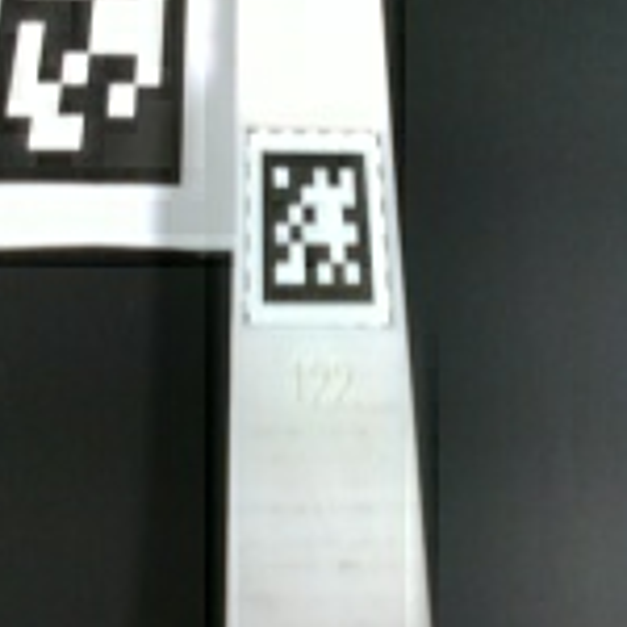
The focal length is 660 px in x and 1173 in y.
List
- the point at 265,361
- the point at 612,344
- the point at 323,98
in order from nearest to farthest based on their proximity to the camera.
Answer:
1. the point at 265,361
2. the point at 323,98
3. the point at 612,344

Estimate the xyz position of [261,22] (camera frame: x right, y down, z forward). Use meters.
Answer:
(-0.011, -0.033, 0.136)

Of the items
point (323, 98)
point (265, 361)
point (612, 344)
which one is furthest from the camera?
point (612, 344)

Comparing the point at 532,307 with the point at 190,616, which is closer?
the point at 190,616

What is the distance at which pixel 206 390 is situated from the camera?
0.14m

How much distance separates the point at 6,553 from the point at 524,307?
0.12 m

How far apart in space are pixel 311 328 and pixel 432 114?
0.07 m

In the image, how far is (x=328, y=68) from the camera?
133 millimetres

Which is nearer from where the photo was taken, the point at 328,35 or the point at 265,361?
the point at 265,361

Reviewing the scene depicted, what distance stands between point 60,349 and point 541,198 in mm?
115

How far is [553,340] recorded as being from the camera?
0.15 metres

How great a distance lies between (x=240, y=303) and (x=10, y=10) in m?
0.10

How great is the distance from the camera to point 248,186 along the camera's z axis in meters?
0.12

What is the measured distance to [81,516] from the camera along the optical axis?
0.13m

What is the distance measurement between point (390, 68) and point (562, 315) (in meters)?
0.06

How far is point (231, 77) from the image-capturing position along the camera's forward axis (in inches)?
6.75

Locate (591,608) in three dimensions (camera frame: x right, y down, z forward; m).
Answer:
(0.056, 0.033, 0.131)

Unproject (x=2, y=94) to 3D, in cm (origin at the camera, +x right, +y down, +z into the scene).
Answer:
(-7.7, -3.0, 16.4)

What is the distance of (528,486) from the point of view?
0.14 meters

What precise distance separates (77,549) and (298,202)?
58 millimetres

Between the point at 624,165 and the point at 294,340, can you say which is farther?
the point at 624,165

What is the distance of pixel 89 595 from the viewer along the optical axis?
125mm

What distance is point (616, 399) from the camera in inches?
5.82
